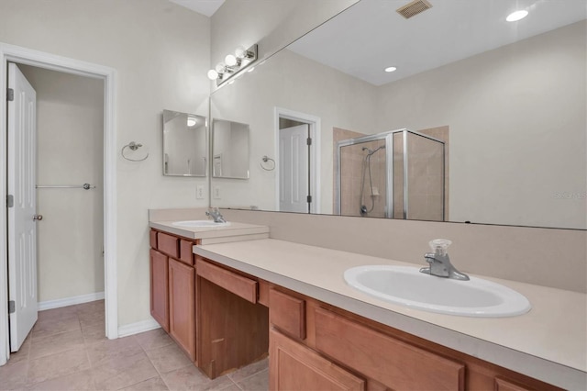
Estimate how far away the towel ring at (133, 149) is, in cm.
228.7
